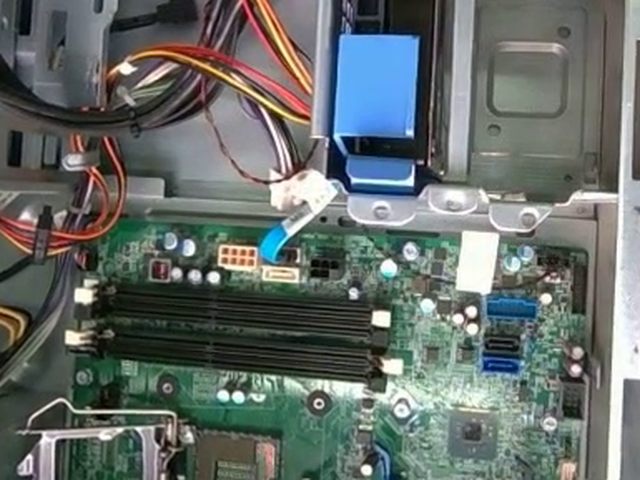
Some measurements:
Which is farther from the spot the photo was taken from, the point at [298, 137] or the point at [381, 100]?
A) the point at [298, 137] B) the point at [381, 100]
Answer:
A)
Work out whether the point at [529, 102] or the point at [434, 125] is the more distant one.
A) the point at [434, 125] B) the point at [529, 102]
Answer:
B)
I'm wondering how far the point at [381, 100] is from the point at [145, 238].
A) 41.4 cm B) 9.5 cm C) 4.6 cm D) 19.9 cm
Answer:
D)
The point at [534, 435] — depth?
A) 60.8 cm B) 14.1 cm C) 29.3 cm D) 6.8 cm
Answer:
C)
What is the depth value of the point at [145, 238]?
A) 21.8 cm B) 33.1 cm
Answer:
B)
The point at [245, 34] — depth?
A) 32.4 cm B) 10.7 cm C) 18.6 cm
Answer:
A)
